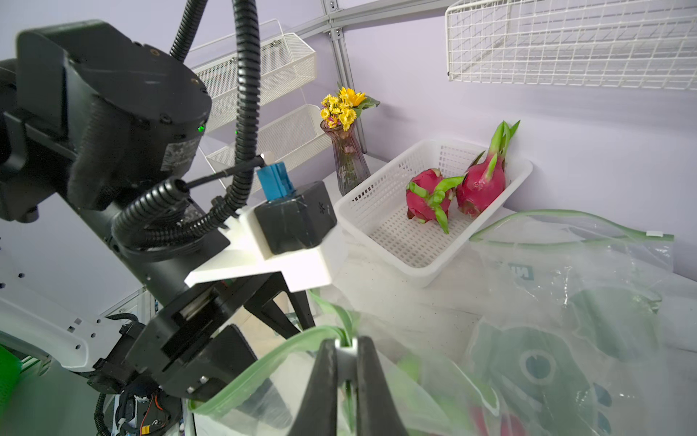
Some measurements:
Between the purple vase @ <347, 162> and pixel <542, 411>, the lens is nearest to pixel <542, 411>.
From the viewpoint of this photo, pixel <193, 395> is 15.3 cm away.
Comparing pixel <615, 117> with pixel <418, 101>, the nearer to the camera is pixel <615, 117>.
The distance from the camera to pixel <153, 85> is 12.2 cm.
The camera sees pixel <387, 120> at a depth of 75.1 cm.
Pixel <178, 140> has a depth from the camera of 12.8 cm.
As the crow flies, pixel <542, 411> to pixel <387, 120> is 67.8 cm.
